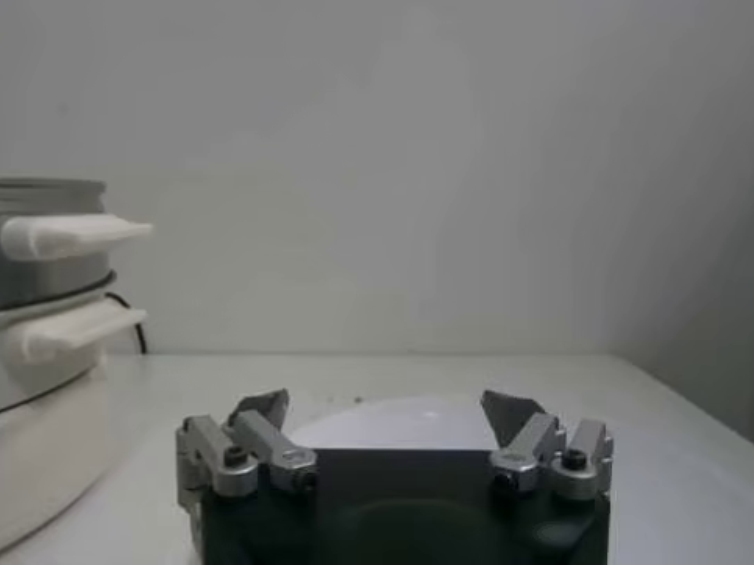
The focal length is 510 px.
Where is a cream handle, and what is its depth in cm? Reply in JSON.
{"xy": [39, 239], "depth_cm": 28.0}
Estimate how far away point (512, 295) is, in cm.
66.3
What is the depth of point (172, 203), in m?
0.661
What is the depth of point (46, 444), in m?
0.319
